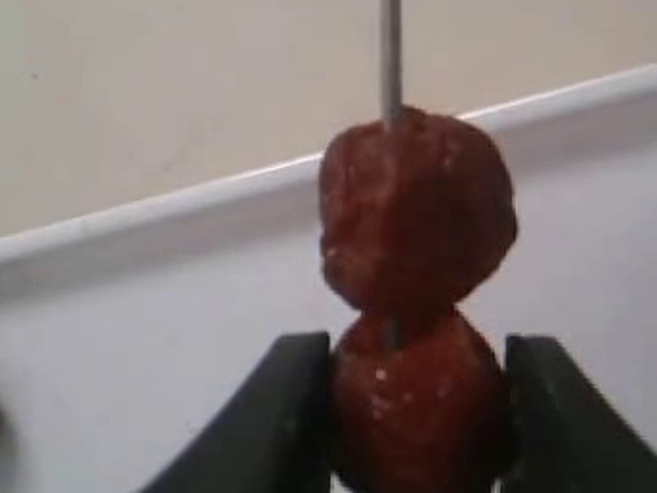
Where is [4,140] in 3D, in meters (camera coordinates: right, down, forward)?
(-0.091, -0.031, 0.276)

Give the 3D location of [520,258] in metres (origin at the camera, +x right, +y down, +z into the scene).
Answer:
(0.050, 0.003, 0.243)

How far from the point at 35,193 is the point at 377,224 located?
19.1 centimetres

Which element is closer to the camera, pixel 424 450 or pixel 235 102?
pixel 424 450

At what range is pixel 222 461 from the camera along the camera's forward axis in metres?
0.088

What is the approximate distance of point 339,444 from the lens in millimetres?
109

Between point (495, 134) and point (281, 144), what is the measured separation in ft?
0.191

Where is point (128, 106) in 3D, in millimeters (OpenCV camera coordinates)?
(-55, -39, 266)

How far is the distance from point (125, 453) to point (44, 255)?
6.0 cm

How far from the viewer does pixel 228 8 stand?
25.6 centimetres

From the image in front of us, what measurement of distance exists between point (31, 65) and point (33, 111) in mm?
13

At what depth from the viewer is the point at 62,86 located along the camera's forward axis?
270 millimetres

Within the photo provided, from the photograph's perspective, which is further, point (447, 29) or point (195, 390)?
point (195, 390)

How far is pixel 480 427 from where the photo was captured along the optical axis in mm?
105

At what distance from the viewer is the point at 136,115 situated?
0.872 feet

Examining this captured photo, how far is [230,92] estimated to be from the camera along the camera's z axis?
0.847 feet

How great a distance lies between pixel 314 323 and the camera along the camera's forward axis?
0.259 meters

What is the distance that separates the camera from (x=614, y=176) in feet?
0.770

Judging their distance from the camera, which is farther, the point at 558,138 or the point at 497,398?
the point at 558,138

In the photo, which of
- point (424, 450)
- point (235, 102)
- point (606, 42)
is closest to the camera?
point (424, 450)

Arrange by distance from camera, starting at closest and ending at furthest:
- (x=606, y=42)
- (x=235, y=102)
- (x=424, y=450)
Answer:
(x=424, y=450) < (x=606, y=42) < (x=235, y=102)

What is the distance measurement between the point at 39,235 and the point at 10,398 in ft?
0.156

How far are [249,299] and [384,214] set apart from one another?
0.527 ft
